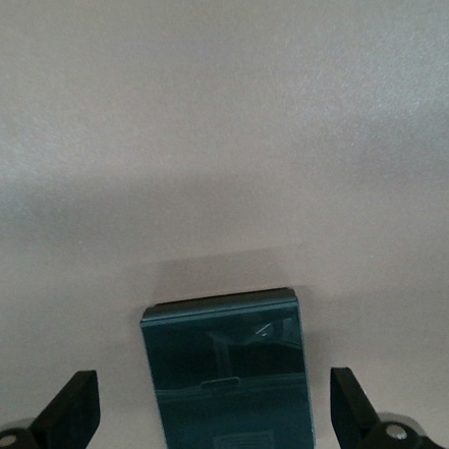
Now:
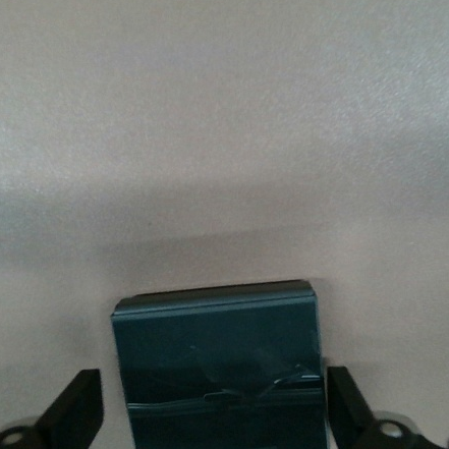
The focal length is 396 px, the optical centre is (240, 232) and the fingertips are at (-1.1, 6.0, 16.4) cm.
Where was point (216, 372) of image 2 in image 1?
[221, 364]
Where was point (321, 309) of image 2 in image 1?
[302, 310]
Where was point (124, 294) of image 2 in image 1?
[148, 303]
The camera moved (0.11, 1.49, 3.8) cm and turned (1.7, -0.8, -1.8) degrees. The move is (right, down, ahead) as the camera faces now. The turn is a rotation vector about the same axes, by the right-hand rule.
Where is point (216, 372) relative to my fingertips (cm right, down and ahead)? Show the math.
Match in image 1: (221, 364)
Lens distortion: small
Without the rotation = (221, 364) rotated by (-1.7, 0.8, 1.8) degrees = (222, 377)
Disparity in x = 222 − 216 = 6 px, too small to triangulate
Depth by eye ≈ 13.6 cm
Right of the camera = (x − centre x) × depth ÷ focal length = (216 − 240) × 13.6 ÷ 396 = -0.8 cm
Down from the camera = (y − centre y) × depth ÷ focal length = (372 − 232) × 13.6 ÷ 396 = 4.8 cm
Offset = (right, down, depth) − fingertips = (-0.8, 4.8, 13.6) − (-1.1, 6.0, 16.4) = (0.3, -1.2, -2.8) cm
Is that point where the fingertips would close? maybe
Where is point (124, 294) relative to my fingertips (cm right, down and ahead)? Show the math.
Match in image 1: (148, 303)
Lens distortion: small
Without the rotation = (148, 303) rotated by (-1.7, 0.8, 1.8) degrees = (151, 312)
Disparity in x = 151 − 124 = 27 px
Pixels from centre = 151 − 240 = -89 px
Depth = (focal length × move right − pixels from centre × move ahead) ÷ disparity = (396 × 0.11 − (-89) × 3.8) ÷ 27 = (43.56 − (-338.2)) ÷ 27 = 381.76 ÷ 27 = 14.1 cm
Right of the camera = (x − centre x) × depth ÷ focal length = (124 − 240) × 14.1 ÷ 396 = -4.1 cm
Down from the camera = (y − centre y) × depth ÷ focal length = (294 − 232) × 14.1 ÷ 396 = 2.2 cm
Offset = (right, down, depth) − fingertips = (-4.1, 2.2, 14.1) − (-1.1, 6.0, 16.4) = (-3.0, -3.8, -2.3) cm
Is that point where the fingertips would close? no
